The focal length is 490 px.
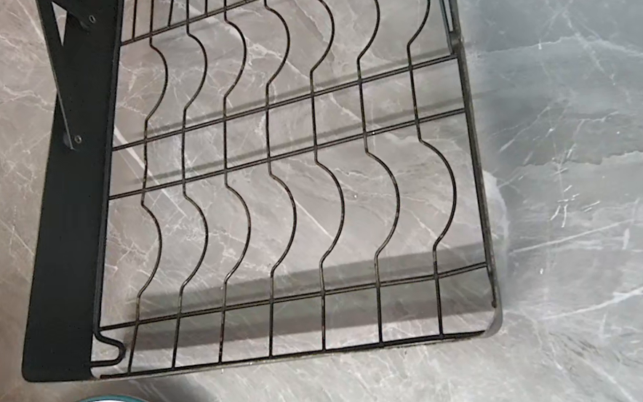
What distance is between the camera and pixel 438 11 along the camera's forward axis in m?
0.344

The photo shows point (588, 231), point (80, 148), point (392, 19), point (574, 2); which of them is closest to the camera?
point (588, 231)

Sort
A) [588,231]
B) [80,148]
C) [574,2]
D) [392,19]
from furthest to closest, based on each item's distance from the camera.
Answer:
[80,148]
[392,19]
[574,2]
[588,231]

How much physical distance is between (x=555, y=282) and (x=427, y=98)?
14.0 centimetres

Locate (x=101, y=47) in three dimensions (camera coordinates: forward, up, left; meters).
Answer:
(0.413, 0.115, 0.173)

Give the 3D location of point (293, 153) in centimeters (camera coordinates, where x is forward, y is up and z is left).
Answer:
(36.2, 3.3, 1.8)

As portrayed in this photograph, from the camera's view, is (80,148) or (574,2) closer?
(574,2)

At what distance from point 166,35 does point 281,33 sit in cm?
11.6

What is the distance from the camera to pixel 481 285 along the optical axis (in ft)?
0.947

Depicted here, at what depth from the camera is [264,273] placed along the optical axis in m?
0.354

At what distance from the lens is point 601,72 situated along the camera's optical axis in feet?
0.946

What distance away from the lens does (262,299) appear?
1.147ft

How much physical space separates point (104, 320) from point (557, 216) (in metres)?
0.340

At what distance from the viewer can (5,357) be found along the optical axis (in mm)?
438

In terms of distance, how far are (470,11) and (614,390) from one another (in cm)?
24.3

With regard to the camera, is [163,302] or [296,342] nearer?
[296,342]

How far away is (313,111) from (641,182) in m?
0.220

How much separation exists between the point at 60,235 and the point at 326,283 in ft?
0.602

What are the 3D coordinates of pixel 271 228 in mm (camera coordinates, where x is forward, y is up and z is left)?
(360, -18, 34)

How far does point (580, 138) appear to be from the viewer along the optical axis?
284 mm

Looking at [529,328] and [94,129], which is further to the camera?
[94,129]

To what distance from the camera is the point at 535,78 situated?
30.4cm

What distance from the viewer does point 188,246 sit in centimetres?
38.7
